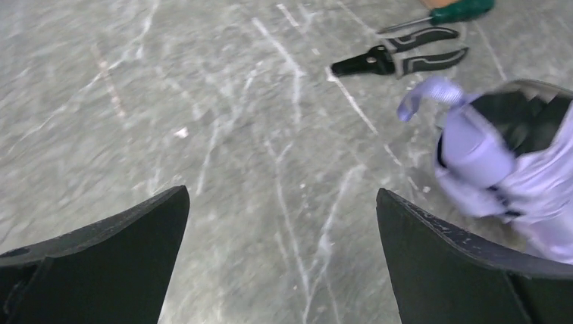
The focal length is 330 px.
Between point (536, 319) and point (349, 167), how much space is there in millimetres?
285

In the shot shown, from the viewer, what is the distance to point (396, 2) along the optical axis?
42.4 centimetres

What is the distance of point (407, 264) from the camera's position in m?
0.107

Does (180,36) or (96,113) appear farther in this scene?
(180,36)

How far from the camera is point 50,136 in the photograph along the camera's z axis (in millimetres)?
335

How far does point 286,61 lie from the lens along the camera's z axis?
0.381 meters

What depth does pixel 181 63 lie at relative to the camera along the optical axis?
14.72 inches

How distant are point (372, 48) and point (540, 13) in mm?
258

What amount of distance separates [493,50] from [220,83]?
0.343 meters

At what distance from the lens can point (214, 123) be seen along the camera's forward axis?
1.145 ft

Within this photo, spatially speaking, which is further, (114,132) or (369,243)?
(114,132)

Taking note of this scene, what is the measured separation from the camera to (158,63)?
0.372 m

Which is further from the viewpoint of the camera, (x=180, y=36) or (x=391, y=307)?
(x=180, y=36)

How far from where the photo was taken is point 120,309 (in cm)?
9.4

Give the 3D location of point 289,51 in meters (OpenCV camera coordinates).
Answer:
(0.003, -0.132, 0.387)

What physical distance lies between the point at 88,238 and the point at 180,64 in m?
0.322

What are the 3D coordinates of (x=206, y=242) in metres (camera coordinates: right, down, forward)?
(-0.074, 0.074, 0.305)
